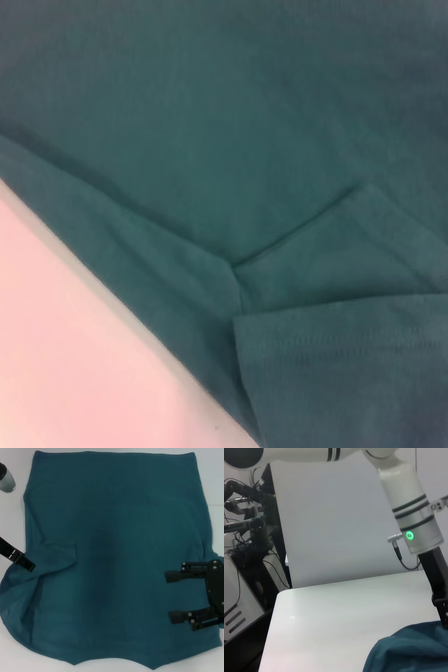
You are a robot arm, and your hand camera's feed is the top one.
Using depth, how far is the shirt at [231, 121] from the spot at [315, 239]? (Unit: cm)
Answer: 7.3 cm.
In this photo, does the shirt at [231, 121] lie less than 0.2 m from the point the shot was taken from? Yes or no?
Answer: No.
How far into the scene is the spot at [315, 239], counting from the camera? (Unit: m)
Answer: 0.259 m.
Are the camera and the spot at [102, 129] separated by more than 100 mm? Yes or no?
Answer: Yes.
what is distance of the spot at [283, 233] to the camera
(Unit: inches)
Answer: 10.3 in.
